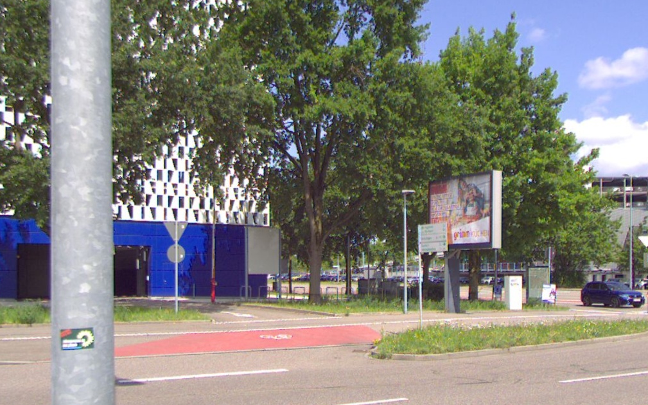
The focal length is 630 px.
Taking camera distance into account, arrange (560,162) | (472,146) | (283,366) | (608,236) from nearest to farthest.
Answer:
(283,366) → (472,146) → (560,162) → (608,236)

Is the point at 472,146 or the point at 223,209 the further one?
the point at 223,209

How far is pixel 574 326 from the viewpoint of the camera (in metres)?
16.6

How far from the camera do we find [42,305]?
1.80 m

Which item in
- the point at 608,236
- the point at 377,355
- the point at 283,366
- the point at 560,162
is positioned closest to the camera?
the point at 283,366

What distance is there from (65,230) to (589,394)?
7.70 m

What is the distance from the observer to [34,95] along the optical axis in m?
1.88

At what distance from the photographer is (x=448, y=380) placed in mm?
9214

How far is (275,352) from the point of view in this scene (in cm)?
1304

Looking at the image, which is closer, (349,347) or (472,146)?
(349,347)

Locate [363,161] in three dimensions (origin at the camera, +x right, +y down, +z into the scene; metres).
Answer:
(1.72, -1.69, 28.08)

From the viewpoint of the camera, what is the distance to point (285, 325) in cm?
1839

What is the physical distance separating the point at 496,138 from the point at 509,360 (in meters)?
23.4

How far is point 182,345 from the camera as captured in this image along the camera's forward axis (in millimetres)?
14096

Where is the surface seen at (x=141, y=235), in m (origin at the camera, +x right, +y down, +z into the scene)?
(-11.19, 1.96, 38.50)

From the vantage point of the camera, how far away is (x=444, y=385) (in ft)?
28.6

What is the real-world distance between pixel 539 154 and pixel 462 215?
13.4 metres

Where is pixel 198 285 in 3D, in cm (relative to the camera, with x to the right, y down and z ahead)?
(-814, 514, 4034)

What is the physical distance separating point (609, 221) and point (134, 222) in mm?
59357

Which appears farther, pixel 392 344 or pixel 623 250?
pixel 623 250

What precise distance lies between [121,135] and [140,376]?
1234cm

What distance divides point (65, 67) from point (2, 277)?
3627cm

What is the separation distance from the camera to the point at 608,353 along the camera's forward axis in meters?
12.7
